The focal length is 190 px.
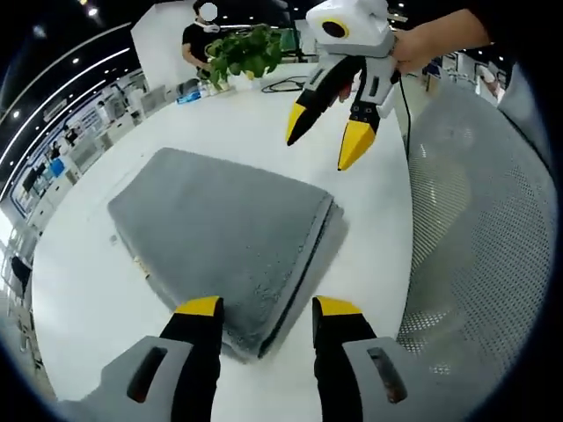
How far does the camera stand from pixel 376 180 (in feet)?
0.72

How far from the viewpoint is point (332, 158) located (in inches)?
10.26

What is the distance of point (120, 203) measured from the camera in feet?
0.79

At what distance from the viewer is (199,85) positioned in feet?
2.21

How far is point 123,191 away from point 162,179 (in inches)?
4.18

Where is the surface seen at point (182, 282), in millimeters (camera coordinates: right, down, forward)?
(-82, 61, 143)

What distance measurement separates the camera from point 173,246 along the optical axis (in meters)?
0.17

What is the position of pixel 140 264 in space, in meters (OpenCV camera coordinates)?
(-0.165, 0.062, 0.178)

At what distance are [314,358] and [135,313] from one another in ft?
0.63

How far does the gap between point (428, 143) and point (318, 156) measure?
210 mm

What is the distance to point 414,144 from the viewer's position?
0.26 metres

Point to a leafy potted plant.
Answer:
(244,53)

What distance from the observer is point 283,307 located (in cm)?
12.8

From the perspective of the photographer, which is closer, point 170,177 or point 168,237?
point 168,237

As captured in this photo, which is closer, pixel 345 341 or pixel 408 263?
pixel 345 341

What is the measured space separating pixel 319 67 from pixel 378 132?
0.21 m

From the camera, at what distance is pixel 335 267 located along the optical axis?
0.16 m

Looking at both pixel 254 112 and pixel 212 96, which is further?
pixel 212 96
